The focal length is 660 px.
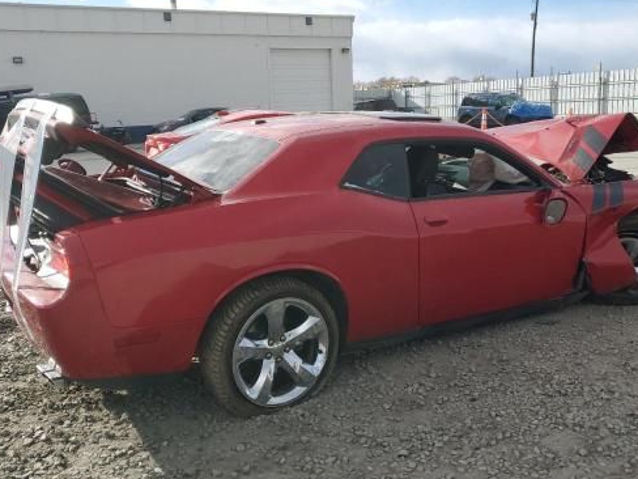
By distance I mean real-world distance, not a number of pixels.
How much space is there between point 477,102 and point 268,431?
2650 cm

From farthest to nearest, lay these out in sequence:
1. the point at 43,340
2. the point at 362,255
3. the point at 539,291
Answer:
the point at 539,291 → the point at 362,255 → the point at 43,340

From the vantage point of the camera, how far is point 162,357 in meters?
3.10

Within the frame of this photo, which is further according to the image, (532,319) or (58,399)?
(532,319)

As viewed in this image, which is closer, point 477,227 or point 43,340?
point 43,340

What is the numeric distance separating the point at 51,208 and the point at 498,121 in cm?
2484

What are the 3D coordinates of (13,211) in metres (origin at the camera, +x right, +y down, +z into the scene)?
(-1.72, -0.16, 3.75)

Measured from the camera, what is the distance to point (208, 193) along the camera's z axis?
3.27 meters

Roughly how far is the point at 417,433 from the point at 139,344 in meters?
1.39

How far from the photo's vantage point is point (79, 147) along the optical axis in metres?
2.93

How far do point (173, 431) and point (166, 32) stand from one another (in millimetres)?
24446

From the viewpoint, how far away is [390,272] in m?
3.64

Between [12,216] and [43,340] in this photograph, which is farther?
[12,216]

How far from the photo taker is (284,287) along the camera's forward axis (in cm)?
328

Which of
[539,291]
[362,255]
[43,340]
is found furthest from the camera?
[539,291]

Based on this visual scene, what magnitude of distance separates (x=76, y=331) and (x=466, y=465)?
5.95ft

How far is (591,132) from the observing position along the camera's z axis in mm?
5055

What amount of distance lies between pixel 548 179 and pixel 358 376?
180 cm

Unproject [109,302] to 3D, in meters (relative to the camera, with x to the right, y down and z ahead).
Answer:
(-0.92, 0.28, 2.91)

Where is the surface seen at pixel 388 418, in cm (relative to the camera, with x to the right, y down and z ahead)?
(36, 91, 337)

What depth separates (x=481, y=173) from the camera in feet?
14.2

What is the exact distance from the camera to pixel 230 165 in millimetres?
3631

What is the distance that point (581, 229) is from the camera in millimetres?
4465
